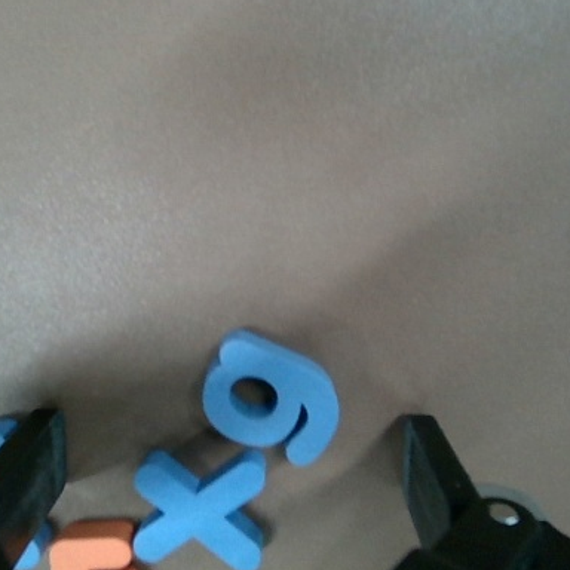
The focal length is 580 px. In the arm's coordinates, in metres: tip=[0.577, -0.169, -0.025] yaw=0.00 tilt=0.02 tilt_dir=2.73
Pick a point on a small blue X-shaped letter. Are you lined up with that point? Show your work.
Small blue X-shaped letter: pixel (198, 508)
Going straight down, the gripper lands at: (234, 443)
Offset right in the image ≈ -0.007 m
Offset up in the image ≈ -0.005 m
Image right, in the arm's axes = (cos(yaw), sin(yaw)) = (cos(0.00), sin(0.00)) = (1.000, 0.000)
Image up, in the arm's axes = (-sin(yaw), cos(yaw)) = (0.000, 1.000)
Move = offset right · image right + offset up · image up = -0.007 · (1.000, 0.000) + (-0.005) · (0.000, 1.000) = (-0.007, -0.005) m
Goal = tip + move = (0.577, -0.169) + (-0.007, -0.005) = (0.570, -0.174) m
Length of the move = √((-0.007)² + (-0.005)²) = 0.009 m
Lined up (within 0.02 m)? 0.009 < 0.02, so yes
